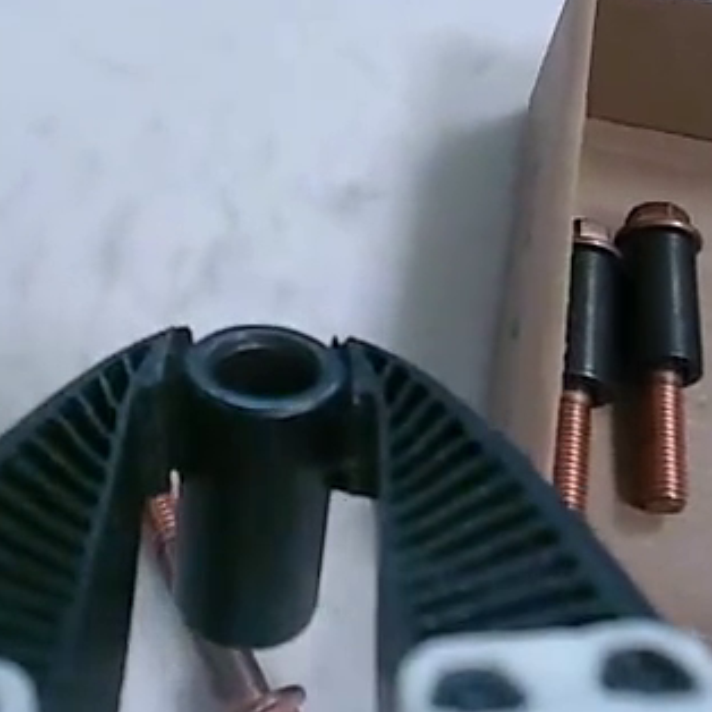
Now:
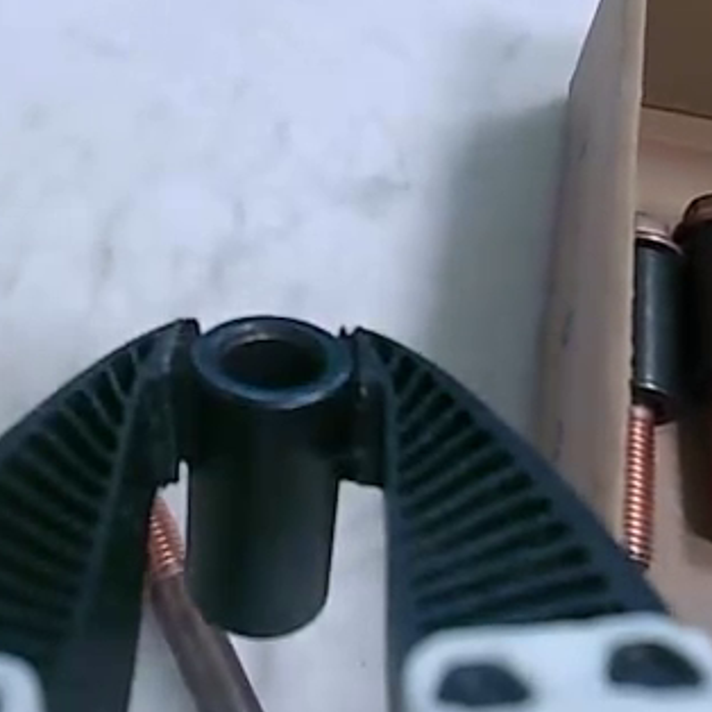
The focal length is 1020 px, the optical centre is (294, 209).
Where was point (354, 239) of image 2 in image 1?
[333, 241]
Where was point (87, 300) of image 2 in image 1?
[95, 296]
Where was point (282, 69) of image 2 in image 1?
[269, 84]
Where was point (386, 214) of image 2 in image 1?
[361, 220]
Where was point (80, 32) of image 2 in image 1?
[86, 50]
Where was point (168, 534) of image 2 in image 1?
[168, 500]
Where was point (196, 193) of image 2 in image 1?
[191, 199]
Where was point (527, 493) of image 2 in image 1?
on the gripper
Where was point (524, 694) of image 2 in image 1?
on the gripper
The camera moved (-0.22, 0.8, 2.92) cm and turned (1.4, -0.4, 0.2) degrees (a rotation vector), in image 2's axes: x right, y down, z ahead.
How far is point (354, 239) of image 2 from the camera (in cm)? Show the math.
In image 1: (333, 241)
Lens distortion: small
Without the rotation = (333, 241) rotated by (-1.4, 0.4, -0.2) degrees = (340, 266)
Parallax in y = 266 - 239 = 27 px
Pixels from centre = 266 - 209 = 57 px
Depth = (focal length × move down - pixels from centre × move ahead) / parallax = (1020 × 0.8 - 57 × 2.92) / 27 = (816 - 166.44) / 27 = 649.56 / 27 = 24.1 cm
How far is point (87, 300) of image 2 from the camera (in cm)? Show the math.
In image 1: (95, 296)
Lens distortion: small
Without the rotation = (95, 296) rotated by (-1.4, 0.4, -0.2) degrees = (102, 322)
Parallax in y = 322 - 300 = 22 px
Pixels from centre = 322 - 209 = 113 px
Depth = (focal length × move down - pixels from centre × move ahead) / parallax = (1020 × 0.8 - 113 × 2.92) / 22 = (816 - 329.96) / 22 = 486.04 / 22 = 22.1 cm
